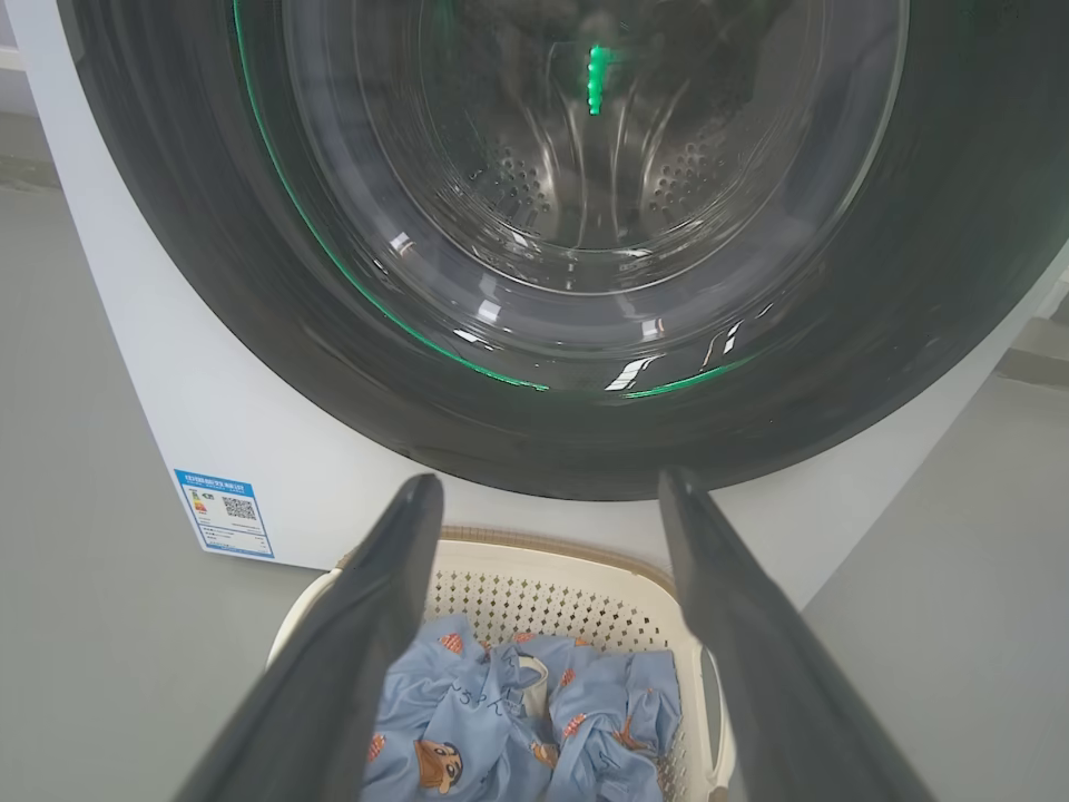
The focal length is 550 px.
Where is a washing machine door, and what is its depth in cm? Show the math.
Location: (967, 277)
Endpoints: (166, 250), (1058, 250)
Span in pixels = 1058 - 166 = 892 px
True span ≈ 44.6 cm
Depth = focal length · true span / span in pixels = 550 · 44.6 / 892 = 27.5 cm
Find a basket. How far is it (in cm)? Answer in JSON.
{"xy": [545, 579], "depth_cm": 46.2}
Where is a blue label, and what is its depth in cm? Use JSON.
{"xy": [224, 514], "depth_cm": 46.8}
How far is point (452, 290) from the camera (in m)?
0.35
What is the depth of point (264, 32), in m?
0.26
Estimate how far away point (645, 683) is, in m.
0.41
